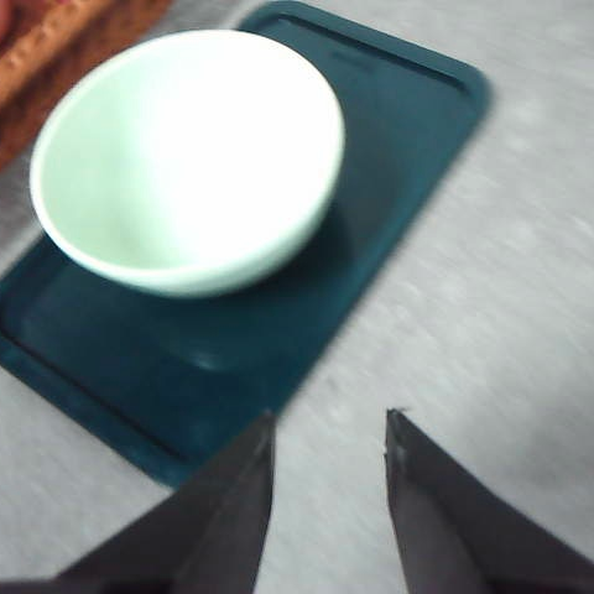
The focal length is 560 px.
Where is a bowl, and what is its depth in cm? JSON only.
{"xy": [185, 170], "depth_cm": 29.0}
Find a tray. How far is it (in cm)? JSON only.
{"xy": [162, 376], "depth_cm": 26.0}
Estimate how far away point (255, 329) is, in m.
0.266
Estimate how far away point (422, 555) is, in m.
0.091
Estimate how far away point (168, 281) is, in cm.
22.1
